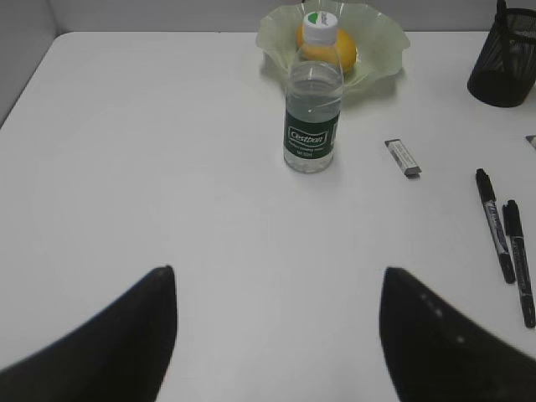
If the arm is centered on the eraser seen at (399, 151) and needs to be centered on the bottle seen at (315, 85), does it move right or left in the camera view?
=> Left.
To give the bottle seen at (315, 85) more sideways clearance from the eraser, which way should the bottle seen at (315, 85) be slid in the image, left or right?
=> Left.
